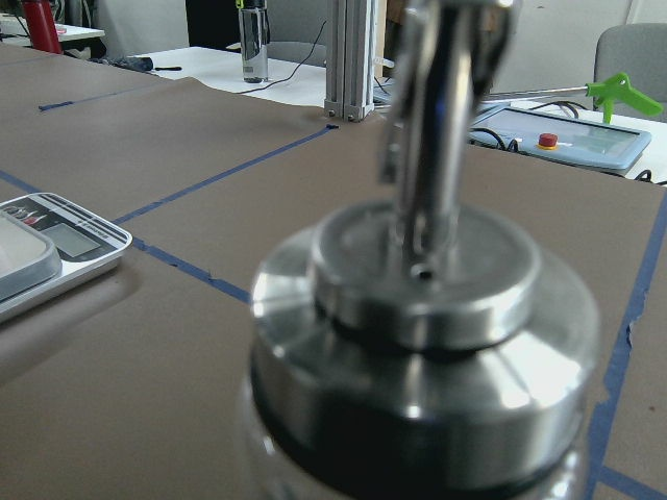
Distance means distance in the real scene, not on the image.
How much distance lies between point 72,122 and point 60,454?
1.890ft

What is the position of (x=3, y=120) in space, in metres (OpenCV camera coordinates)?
(-0.471, -0.182, 0.682)

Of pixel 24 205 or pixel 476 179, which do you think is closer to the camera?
pixel 24 205

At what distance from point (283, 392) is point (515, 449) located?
71mm

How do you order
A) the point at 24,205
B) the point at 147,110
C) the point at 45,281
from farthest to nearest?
the point at 147,110 > the point at 24,205 > the point at 45,281

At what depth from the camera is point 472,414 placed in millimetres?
135

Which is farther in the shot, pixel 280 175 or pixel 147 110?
pixel 147 110

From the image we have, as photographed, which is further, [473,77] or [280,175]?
[280,175]

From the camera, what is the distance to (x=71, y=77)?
3.003ft

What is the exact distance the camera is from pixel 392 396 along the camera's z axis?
0.135 metres

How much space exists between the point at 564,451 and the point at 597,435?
0.089 metres

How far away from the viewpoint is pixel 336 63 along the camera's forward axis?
0.646 metres

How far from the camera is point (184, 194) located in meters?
0.489

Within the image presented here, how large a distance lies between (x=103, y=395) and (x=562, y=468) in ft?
0.752

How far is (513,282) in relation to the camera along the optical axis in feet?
0.493

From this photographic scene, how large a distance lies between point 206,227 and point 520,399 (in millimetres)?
337

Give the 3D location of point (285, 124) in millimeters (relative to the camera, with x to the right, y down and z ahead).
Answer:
(-70, -175, 681)

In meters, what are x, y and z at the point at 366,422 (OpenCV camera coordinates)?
(0.009, 0.049, 0.135)

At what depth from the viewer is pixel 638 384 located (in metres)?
0.275

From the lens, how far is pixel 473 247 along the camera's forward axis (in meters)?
0.165

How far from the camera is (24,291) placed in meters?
0.307

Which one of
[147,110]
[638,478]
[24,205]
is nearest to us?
[638,478]
